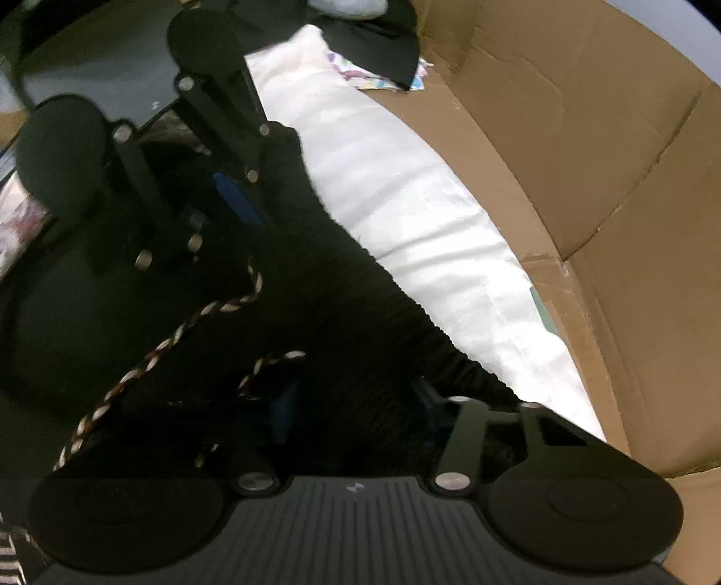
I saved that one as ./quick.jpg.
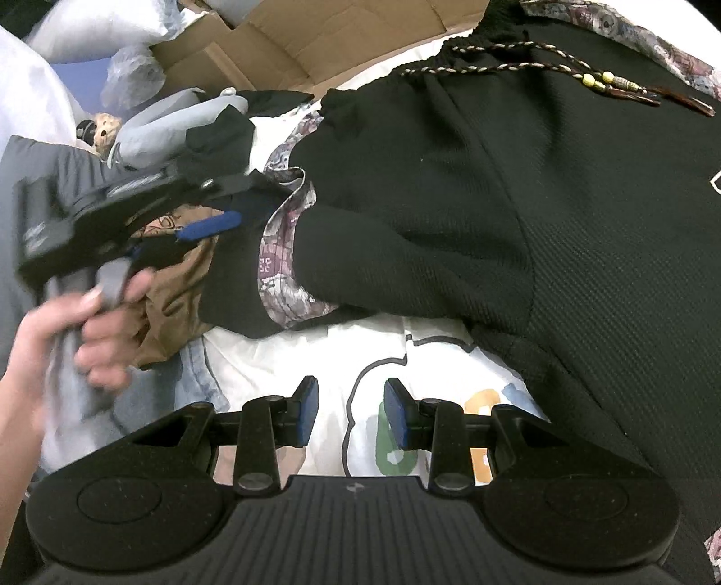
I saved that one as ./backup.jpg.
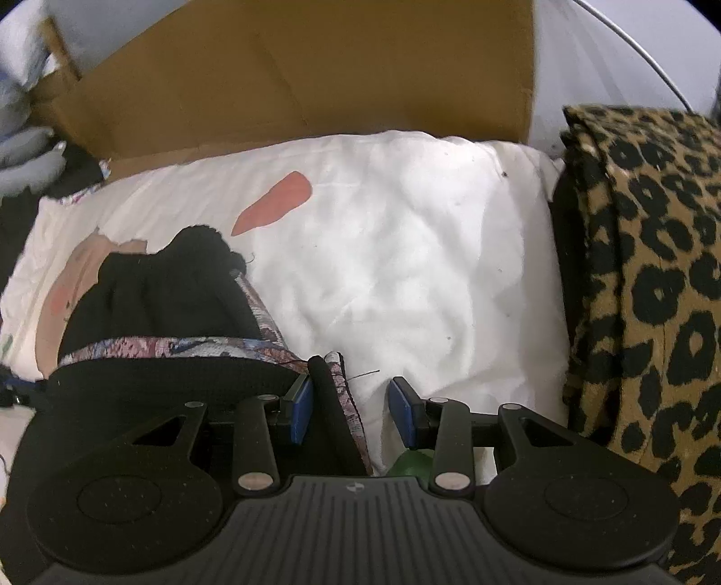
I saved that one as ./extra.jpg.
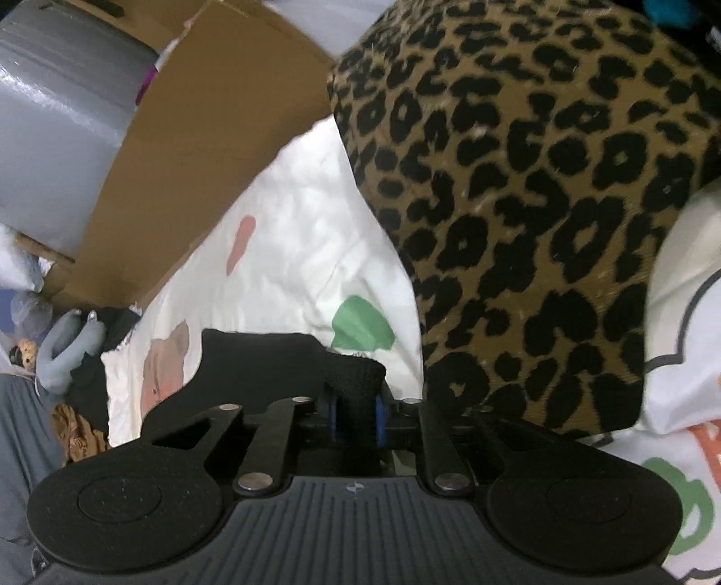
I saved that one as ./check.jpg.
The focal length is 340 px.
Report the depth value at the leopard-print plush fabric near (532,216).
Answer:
0.116 m
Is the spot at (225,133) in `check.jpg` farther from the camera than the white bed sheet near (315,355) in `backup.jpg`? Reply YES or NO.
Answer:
YES
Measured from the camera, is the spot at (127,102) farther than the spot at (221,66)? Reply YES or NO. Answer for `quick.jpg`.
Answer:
NO
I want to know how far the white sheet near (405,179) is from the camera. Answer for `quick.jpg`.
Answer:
0.239 m
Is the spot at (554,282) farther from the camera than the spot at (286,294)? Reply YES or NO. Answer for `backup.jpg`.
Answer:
NO
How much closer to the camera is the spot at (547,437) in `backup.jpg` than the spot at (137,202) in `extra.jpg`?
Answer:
0.265 m
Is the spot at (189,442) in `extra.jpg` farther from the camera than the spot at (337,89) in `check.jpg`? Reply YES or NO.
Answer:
NO
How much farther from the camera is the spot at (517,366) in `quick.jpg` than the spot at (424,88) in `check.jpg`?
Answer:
0.054 m
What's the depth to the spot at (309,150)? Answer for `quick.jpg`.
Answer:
0.247 m
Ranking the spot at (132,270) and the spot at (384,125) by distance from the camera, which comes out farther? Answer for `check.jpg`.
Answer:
The spot at (132,270)
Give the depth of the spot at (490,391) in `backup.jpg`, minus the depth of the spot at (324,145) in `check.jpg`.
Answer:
-0.144 m
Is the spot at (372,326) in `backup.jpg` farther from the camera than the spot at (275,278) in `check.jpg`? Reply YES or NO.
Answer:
NO
